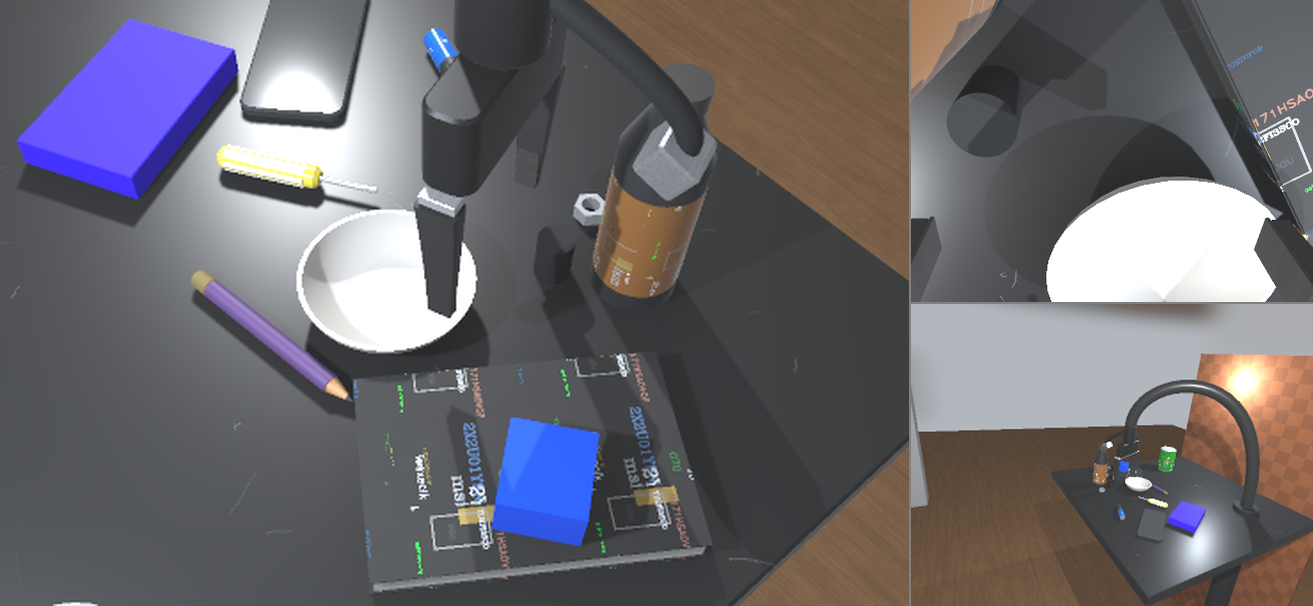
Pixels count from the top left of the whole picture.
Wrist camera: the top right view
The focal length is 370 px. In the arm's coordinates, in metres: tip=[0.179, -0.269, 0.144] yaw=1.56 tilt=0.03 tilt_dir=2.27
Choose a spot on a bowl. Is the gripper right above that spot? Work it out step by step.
Bowl: pixel (1160, 264)
Spot straight below the gripper: (1088, 158)
Gap right in the image ≈ 0.041 m
Gap up in the image ≈ -0.064 m
Image right, in the arm's axes = (cos(yaw), sin(yaw)) = (cos(1.56), sin(1.56)) = (0.011, 1.000)
Image up, in the arm's axes = (-sin(yaw), cos(yaw)) = (-1.000, 0.011)
Move = gap right * image right + gap up * image up = 0.041 * (0.011, 1.000) + (-0.064) * (-1.000, 0.011) = (0.064, 0.040) m
Goal = tip + move = (0.179, -0.269) + (0.064, 0.040) = (0.243, -0.229) m
Length of the move = sqrt(0.064^2 + 0.040^2) = 0.075 m
Lined up (within 0.02 m)? 0.075 >= 0.02, so no
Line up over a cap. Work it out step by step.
Cap: pixel (987, 111)
Spot straight below the gripper: (1088, 158)
Gap right in the image ≈ -0.036 m
Gap up in the image ≈ 0.037 m
Image right, in the arm's axes = (cos(yaw), sin(yaw)) = (cos(1.56), sin(1.56)) = (0.011, 1.000)
Image up, in the arm's axes = (-sin(yaw), cos(yaw)) = (-1.000, 0.011)
Move = gap right * image right + gap up * image up = -0.036 * (0.011, 1.000) + 0.037 * (-1.000, 0.011) = (-0.037, -0.036) m
Goal = tip + move = (0.179, -0.269) + (-0.037, -0.036) = (0.142, -0.305) m
Length of the move = sqrt((-0.037)^2 + (-0.036)^2) = 0.052 m
Lined up to begin with (within 0.02 m)? 0.052 >= 0.02, so no
